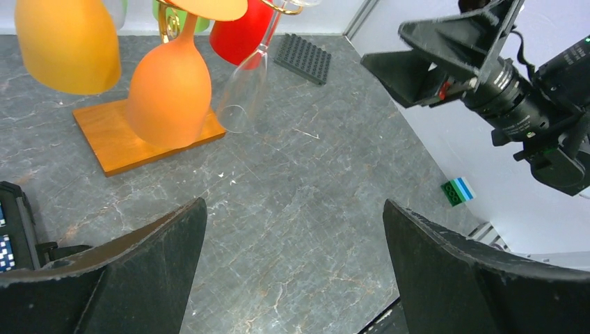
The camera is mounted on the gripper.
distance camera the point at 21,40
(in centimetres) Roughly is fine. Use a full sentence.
In camera coordinates, the point at 21,40 has a depth of 28 centimetres.
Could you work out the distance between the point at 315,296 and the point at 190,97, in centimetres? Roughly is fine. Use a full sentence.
A string stretched from the point at 315,296 to the point at 190,97 would measure 38 centimetres.
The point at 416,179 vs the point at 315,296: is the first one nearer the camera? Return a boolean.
false
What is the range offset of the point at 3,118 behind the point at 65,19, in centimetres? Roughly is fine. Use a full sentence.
From the camera, the point at 3,118 is more distant than the point at 65,19 by 17 centimetres.
